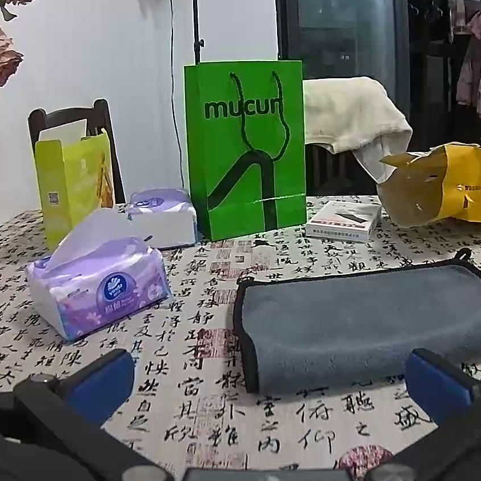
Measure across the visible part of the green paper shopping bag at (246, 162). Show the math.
Real span: about 26.8 cm
Edge pixels: (242, 62), (249, 233)
Apparent span = sqrt((249 - 242)^2 + (233 - 62)^2) = 171 px
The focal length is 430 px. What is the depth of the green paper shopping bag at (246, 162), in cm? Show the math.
Distance from the camera = focal length * real span / apparent span = 430 * 26.8 / 171 = 67.4 cm
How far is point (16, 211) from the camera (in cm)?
86.8
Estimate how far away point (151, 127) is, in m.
1.817
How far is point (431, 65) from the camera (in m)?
3.239
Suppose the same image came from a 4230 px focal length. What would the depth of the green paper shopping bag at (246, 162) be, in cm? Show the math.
Distance from the camera = focal length * real span / apparent span = 4230 * 26.8 / 171 = 662.9 cm
